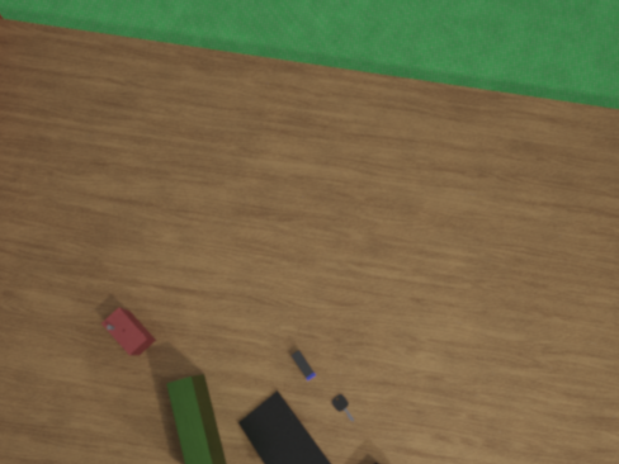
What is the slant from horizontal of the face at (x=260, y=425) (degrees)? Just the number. 30
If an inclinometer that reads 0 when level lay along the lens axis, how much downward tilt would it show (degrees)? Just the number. 78
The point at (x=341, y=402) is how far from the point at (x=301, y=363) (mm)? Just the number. 105
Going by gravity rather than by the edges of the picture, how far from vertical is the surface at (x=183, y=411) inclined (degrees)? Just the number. 90
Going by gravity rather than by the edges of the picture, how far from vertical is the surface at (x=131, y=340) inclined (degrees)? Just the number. 89
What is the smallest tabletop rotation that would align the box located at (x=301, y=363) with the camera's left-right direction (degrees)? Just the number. 56
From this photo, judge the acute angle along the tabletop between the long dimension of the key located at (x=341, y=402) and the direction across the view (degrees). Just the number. 54
